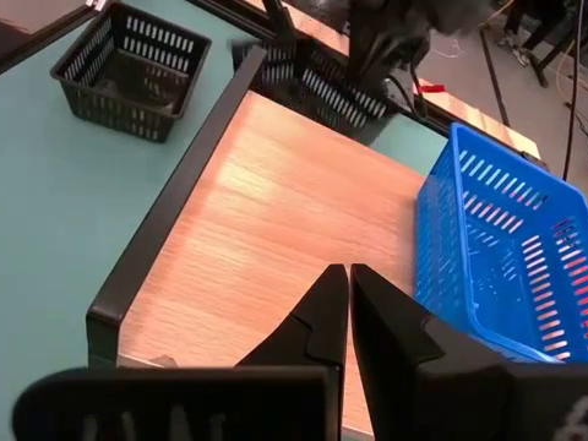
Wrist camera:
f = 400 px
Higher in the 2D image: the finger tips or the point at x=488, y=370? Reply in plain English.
The finger tips are higher in the 2D image.
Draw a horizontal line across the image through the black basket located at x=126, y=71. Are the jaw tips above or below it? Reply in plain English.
The jaw tips appear below the black basket located at x=126, y=71 in the image.
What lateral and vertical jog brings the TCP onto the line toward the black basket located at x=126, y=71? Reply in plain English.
226 mm left and 54 mm up to line up with the black basket located at x=126, y=71.
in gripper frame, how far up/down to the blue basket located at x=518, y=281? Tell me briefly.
Move the gripper 81 mm down.
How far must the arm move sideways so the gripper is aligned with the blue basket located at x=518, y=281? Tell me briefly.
About 127 mm right, I think.
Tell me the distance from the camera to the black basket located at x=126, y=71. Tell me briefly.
That's 444 mm.
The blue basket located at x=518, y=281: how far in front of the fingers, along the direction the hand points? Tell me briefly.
Still 146 mm.
